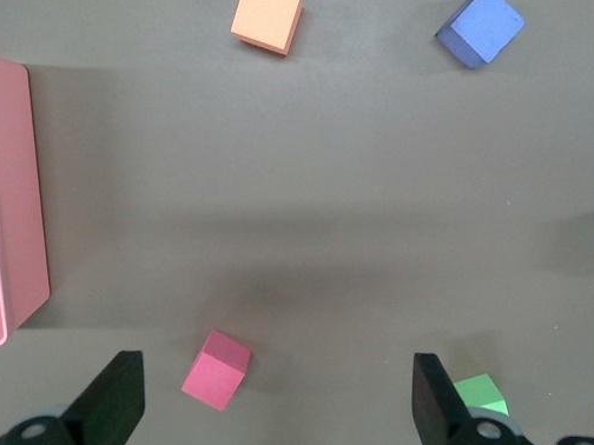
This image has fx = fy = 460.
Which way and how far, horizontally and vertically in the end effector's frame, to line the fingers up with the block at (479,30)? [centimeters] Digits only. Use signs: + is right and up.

(19, 21)

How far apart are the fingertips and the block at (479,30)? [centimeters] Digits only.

44

